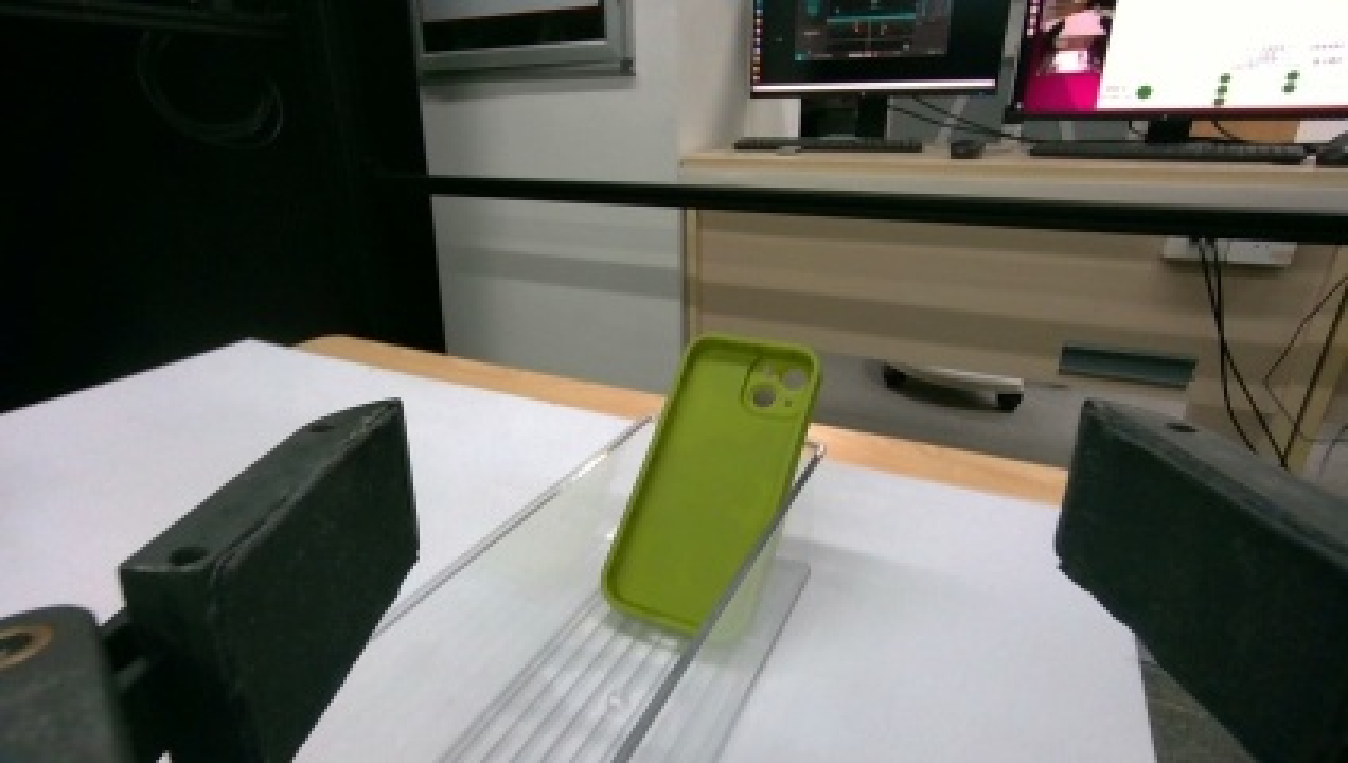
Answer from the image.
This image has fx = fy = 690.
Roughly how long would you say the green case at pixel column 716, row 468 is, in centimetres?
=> 15.2
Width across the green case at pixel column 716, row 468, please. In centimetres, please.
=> 7.4
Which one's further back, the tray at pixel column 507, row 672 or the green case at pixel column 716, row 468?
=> green case
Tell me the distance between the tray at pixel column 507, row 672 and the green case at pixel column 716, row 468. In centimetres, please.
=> 13.4
